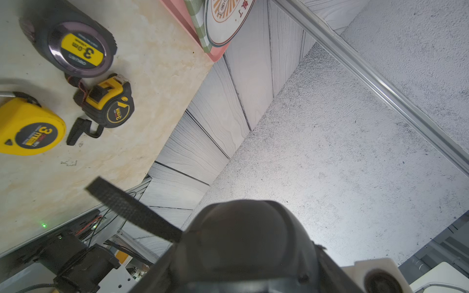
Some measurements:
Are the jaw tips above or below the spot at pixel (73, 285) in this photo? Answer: above
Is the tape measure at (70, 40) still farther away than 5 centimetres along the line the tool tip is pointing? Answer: yes
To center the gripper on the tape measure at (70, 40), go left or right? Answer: left
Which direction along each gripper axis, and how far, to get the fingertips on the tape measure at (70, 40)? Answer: 15.6 centimetres to the left, 10.9 centimetres up, 11.8 centimetres forward
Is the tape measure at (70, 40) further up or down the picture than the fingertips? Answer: up
